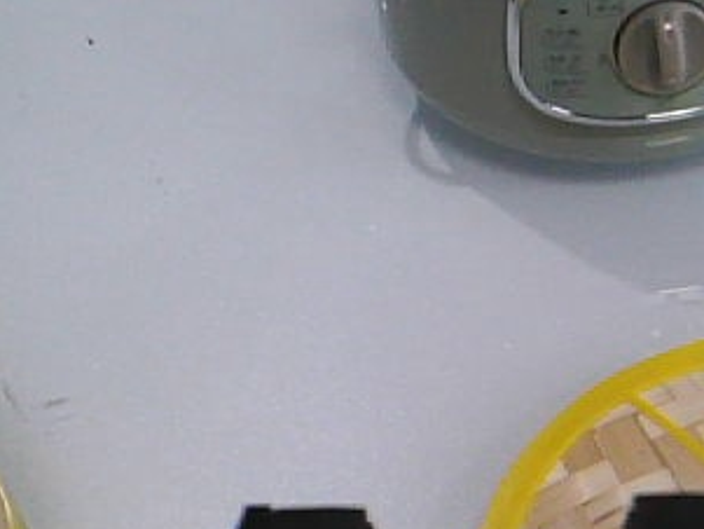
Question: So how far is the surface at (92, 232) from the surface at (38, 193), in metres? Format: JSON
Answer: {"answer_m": 0.049}

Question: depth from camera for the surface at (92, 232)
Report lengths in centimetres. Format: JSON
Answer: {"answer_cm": 57.0}

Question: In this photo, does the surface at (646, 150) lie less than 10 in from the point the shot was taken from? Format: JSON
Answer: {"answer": false}

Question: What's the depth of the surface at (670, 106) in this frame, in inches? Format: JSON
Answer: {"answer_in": 18.0}

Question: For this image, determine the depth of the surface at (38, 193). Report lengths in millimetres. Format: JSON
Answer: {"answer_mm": 600}

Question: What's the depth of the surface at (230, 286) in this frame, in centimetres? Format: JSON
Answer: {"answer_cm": 52.6}

